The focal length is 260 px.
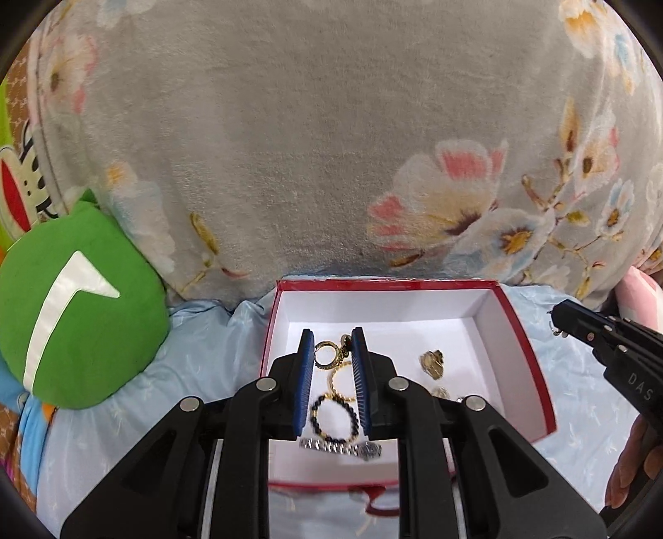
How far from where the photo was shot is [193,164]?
24.1 cm

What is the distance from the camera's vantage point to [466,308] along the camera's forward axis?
0.374 meters

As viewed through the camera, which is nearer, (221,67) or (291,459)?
(221,67)

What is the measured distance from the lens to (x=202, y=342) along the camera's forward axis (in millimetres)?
343

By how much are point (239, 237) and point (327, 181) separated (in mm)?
137

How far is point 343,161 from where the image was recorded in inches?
10.23

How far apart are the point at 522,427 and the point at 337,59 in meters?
0.474

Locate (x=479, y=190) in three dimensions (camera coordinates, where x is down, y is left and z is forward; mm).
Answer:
(-102, -193, 282)

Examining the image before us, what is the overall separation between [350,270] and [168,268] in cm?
29.2

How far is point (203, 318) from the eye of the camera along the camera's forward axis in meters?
0.382

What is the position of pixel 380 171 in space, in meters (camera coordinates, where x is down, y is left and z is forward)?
(-0.110, -0.056, 0.270)

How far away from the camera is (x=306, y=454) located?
0.240m

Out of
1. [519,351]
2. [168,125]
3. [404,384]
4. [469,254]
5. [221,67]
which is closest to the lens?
[404,384]

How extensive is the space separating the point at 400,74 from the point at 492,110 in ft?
0.369

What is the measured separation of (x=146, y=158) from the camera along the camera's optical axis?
0.221 m

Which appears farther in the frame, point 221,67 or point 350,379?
point 350,379

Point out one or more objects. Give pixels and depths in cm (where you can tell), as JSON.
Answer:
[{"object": "gold ring earring", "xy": [327, 355]}, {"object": "dark bead bracelet", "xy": [334, 419]}, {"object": "grey floral blanket", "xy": [332, 145], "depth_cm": 24.6}, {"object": "pink pillow", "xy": [640, 291]}, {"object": "green round cushion", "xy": [75, 323]}, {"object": "silver chain bracelet", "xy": [340, 446]}]

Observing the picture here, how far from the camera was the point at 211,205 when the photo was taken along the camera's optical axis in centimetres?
28.1
